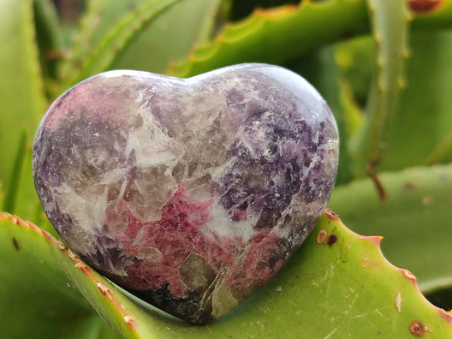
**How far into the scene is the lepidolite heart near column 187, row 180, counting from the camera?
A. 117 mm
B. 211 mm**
B. 211 mm

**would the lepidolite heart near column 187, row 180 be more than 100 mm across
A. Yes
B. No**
B. No

